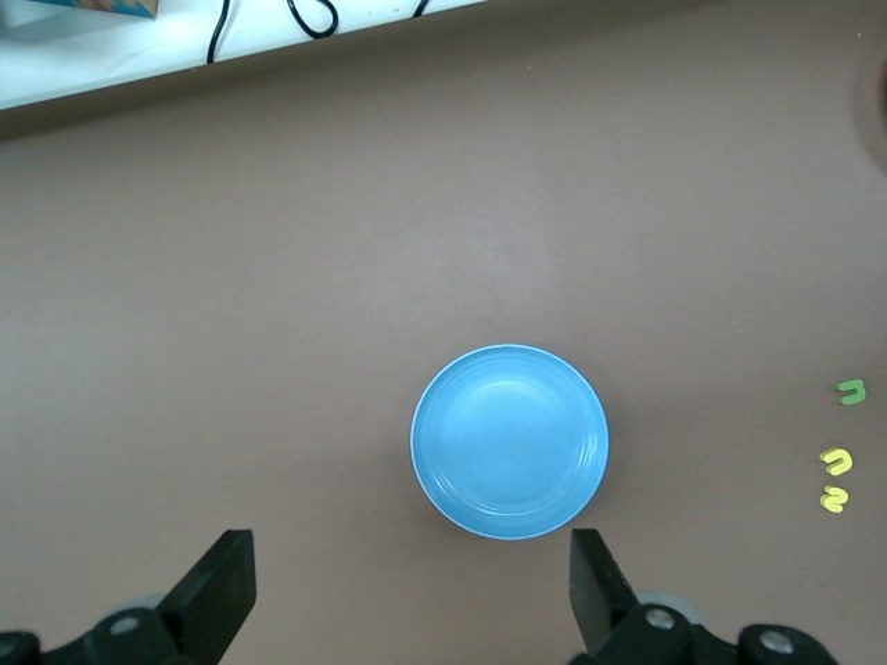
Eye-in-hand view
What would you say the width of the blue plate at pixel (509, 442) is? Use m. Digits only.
0.196
